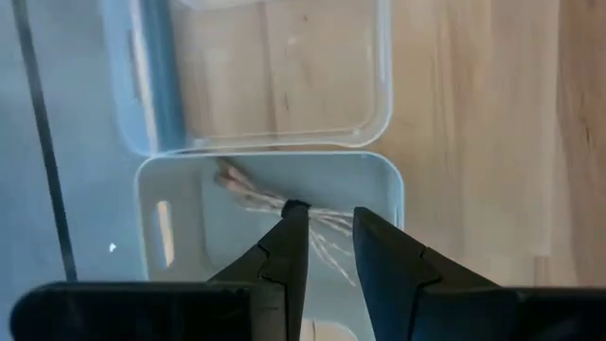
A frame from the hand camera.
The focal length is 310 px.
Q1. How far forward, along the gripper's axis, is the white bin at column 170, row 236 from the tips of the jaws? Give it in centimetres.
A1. 13.4

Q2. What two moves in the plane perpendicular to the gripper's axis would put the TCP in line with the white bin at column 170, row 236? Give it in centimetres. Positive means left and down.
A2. 12.7, 8.6

